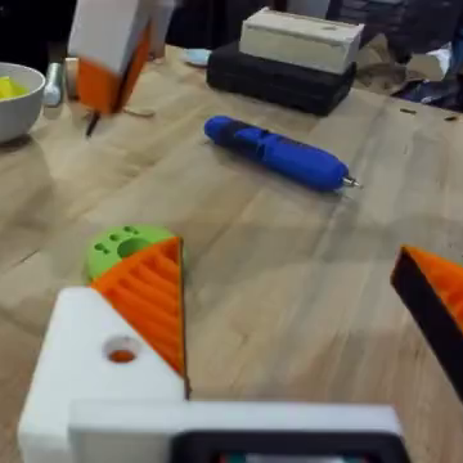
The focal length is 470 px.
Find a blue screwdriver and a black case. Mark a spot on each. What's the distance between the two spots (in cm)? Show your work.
Blue screwdriver: at (296, 160), depth ≈ 56.7 cm
Black case: at (305, 89), depth ≈ 76.0 cm
Difference across the image ≈ 15.9 cm
Depth difference = 76.0 - 56.7 = 19.3 cm
Straight-line distance = sqrt(difference across the image^2 + depth difference^2) = sqrt(15.9^2 + 19.3^2) = 25.0 cm
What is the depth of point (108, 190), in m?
0.54
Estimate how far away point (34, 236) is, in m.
0.46
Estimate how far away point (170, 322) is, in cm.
15.0
